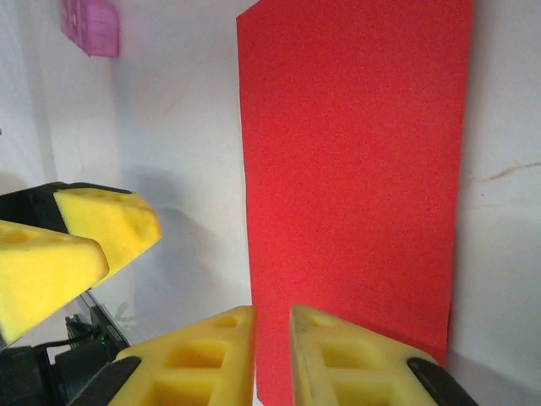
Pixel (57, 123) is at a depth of 50.2 cm.
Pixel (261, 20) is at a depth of 13.6 cm.
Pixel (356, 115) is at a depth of 11.0 cm.
